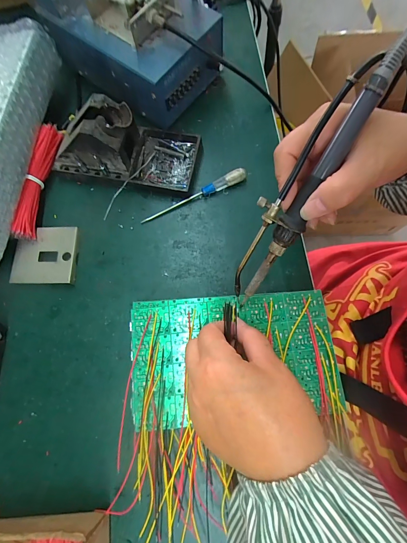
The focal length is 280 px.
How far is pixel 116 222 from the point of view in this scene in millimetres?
319

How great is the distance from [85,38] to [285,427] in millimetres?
403

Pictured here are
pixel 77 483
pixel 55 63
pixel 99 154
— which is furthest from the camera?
pixel 55 63

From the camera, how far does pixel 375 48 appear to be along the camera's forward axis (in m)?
0.874

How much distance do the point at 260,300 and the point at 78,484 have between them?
0.231 meters

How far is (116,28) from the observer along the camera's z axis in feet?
0.983

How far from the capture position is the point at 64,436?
10.43 inches

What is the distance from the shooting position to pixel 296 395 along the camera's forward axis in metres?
0.172

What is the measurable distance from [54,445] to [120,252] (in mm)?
194

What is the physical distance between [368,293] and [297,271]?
10.7 cm

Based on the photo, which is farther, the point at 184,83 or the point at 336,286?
the point at 336,286

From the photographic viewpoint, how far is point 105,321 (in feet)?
0.955

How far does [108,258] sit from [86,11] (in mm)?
264

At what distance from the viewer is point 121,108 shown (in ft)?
0.917

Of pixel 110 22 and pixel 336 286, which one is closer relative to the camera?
pixel 110 22

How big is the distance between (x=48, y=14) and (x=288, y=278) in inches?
15.30

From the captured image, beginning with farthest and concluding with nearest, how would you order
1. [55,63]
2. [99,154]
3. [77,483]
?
[55,63] → [99,154] → [77,483]

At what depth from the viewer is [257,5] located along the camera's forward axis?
0.429 metres

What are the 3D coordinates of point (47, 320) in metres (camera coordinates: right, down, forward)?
(-0.161, 0.050, 0.293)

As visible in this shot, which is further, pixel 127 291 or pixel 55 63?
pixel 55 63

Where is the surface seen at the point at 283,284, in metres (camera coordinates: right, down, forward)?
(0.082, 0.013, 0.292)

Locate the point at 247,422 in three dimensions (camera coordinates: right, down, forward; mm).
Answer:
(25, 87, 165)

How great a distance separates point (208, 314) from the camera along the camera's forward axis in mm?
258
